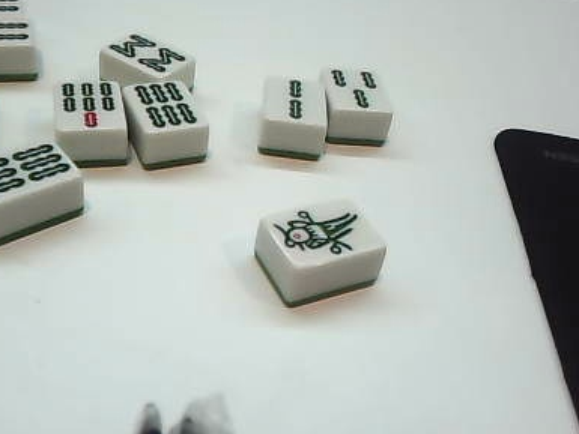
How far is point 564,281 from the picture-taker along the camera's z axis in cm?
30.6

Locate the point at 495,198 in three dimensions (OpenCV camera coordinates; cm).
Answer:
(10.1, -0.9, 34.8)

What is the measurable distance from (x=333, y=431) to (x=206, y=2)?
332 mm

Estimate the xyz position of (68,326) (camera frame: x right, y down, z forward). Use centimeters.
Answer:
(-8.1, 4.0, 24.7)

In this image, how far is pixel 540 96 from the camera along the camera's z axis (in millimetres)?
436

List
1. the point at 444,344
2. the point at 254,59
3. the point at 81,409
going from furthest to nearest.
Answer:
the point at 254,59 → the point at 444,344 → the point at 81,409

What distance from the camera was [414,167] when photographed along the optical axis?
0.357 metres

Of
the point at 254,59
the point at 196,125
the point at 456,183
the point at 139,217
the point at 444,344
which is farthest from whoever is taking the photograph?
the point at 254,59

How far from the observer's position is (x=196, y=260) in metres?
0.281

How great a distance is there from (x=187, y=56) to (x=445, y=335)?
0.198m

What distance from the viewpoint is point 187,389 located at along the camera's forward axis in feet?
0.775

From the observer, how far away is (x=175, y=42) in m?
0.419

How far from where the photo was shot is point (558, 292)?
0.986ft

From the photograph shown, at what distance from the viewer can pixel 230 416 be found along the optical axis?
0.232 meters

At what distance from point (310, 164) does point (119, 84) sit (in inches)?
4.09

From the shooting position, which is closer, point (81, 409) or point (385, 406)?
point (81, 409)

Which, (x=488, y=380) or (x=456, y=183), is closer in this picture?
(x=488, y=380)

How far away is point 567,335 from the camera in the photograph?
0.283 meters

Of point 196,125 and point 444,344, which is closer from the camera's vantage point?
point 444,344

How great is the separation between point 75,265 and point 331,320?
0.339 feet

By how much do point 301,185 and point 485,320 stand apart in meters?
0.102

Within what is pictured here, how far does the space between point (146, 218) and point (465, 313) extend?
139 millimetres

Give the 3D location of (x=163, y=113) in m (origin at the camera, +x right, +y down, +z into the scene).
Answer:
(-0.060, -0.049, 0.320)
